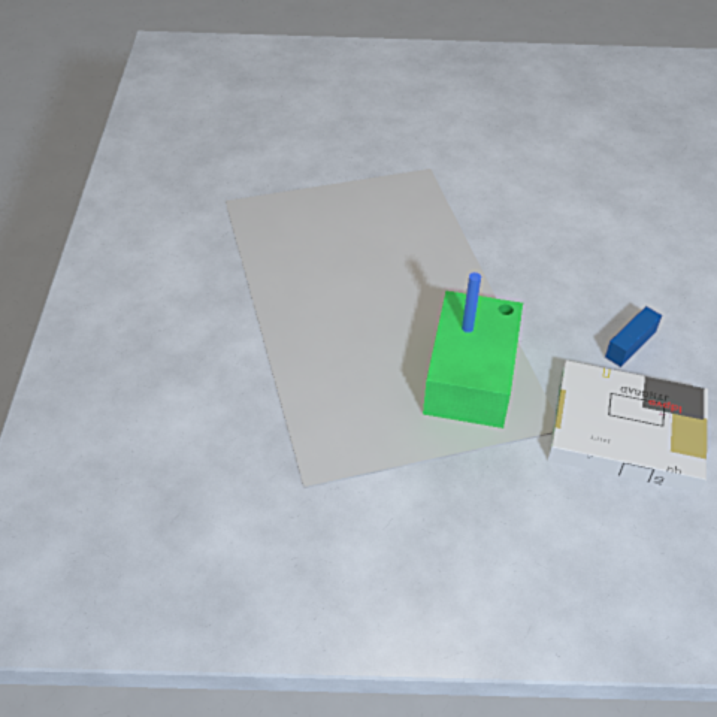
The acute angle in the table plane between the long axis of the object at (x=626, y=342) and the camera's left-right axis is 47 degrees.
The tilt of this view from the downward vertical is 41 degrees.
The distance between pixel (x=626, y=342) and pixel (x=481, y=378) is 154 mm.
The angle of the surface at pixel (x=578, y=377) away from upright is 90 degrees.
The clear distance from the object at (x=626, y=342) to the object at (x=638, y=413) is 22 mm.
